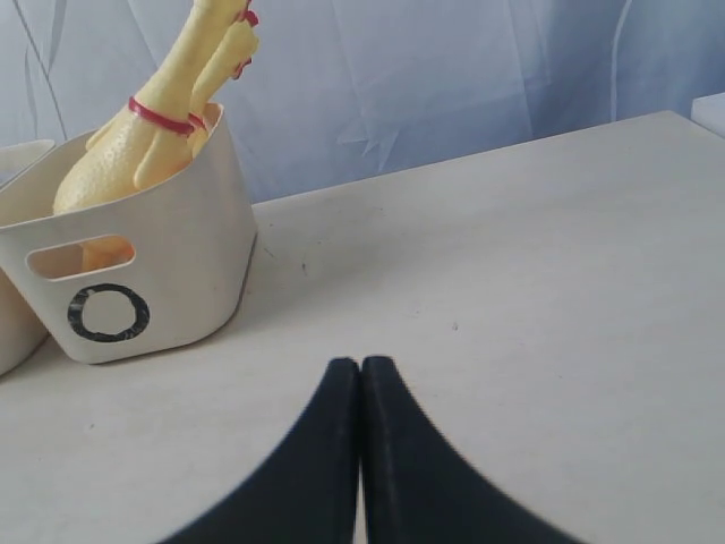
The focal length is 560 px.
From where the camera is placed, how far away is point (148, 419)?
41.2cm

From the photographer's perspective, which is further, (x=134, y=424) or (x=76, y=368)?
(x=76, y=368)

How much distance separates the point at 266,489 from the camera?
2.77 inches

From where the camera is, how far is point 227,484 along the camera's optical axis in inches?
13.71

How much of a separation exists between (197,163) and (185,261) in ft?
0.26

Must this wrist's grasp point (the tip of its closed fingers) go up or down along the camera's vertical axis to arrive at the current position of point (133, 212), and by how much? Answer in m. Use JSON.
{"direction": "up", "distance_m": 0.057}

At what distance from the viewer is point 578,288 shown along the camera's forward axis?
0.43m

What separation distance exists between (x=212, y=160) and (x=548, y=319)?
0.30 metres

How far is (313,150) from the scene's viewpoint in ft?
2.65

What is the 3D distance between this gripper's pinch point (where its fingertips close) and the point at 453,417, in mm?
251

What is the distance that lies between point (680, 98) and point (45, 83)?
0.86 m

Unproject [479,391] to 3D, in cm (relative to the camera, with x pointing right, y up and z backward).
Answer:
(7.8, -9.4, -36.6)

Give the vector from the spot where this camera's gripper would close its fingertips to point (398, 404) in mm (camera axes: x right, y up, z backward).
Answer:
(7, 6, 26)

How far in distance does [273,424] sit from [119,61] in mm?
586

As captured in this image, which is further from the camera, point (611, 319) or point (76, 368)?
point (76, 368)

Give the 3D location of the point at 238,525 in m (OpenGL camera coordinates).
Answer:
(-0.013, -0.030, -0.062)

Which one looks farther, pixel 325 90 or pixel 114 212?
pixel 325 90

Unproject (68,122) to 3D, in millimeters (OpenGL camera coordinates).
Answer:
(-415, 178, -801)

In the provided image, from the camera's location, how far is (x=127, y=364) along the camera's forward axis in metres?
0.48

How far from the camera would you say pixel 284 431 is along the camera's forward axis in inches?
14.74

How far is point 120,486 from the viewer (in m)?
0.36

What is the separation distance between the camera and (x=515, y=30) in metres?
0.71

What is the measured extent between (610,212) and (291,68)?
446mm

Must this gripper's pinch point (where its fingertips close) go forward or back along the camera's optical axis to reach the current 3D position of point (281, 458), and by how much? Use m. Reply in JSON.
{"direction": "back", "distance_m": 0.041}

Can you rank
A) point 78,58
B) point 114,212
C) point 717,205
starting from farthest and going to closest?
point 78,58, point 717,205, point 114,212

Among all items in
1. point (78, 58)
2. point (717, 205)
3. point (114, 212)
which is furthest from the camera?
point (78, 58)

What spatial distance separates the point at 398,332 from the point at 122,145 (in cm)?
24.8
